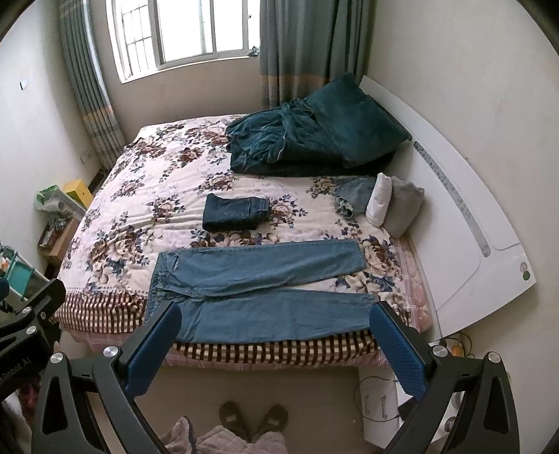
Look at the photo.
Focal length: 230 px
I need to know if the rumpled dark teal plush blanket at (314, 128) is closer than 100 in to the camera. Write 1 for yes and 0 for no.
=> 1
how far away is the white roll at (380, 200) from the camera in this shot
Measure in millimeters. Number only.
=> 947
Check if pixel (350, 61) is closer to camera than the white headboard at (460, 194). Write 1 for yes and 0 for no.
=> 0
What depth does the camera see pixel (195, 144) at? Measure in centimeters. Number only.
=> 139.7
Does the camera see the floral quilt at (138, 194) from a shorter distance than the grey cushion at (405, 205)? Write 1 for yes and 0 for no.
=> 0
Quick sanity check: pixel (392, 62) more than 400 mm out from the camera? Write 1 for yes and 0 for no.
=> 1
